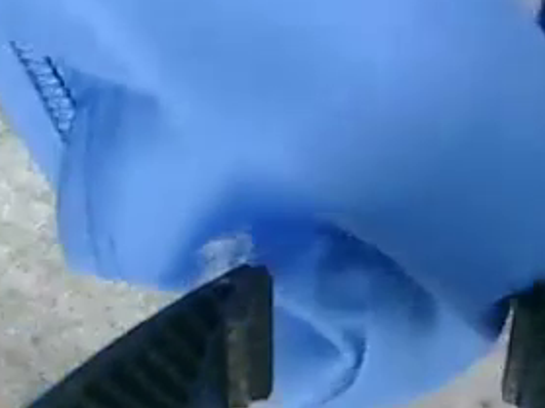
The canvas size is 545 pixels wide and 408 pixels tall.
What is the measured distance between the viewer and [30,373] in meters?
0.247

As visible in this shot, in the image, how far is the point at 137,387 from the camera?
10.5 cm

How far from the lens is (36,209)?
211mm

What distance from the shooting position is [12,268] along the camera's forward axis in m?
0.224

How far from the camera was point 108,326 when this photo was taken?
231 mm

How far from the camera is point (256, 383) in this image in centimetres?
12.4
